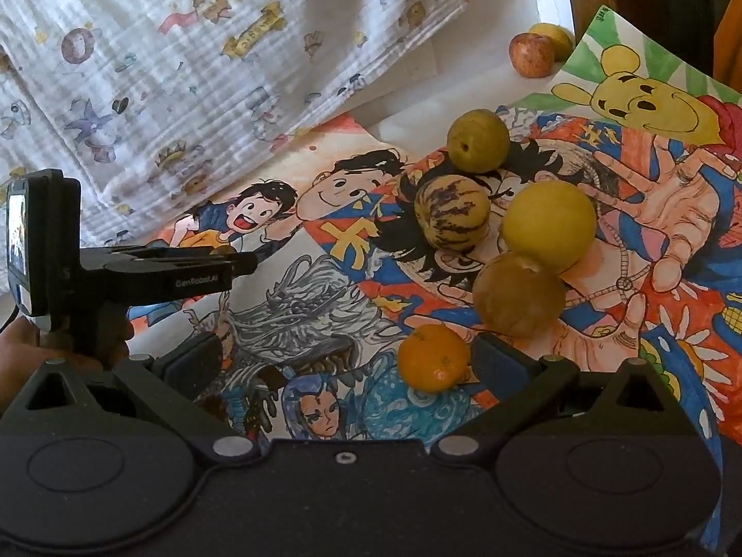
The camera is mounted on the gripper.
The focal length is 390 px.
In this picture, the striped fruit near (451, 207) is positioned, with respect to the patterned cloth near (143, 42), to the right.
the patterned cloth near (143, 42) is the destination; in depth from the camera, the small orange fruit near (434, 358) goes farther
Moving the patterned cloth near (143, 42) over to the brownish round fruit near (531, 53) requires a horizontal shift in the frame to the right.
